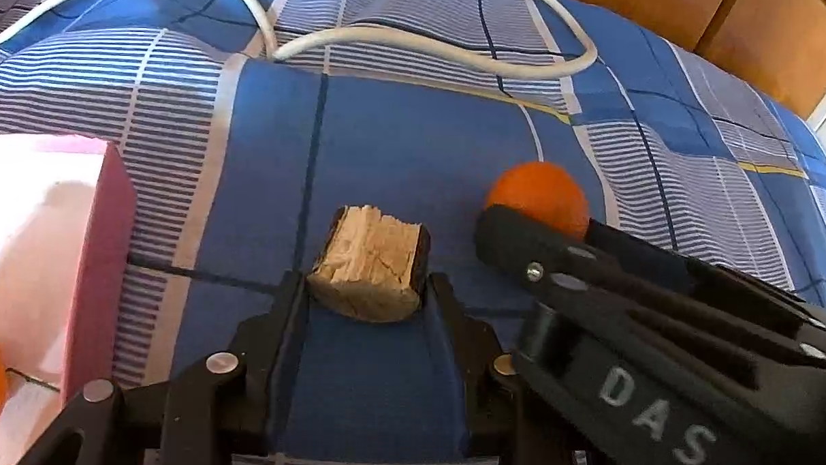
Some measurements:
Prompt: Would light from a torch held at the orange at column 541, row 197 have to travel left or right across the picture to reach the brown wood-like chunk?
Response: left

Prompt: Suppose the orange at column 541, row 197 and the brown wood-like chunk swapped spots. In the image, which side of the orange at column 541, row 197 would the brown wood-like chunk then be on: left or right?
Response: right

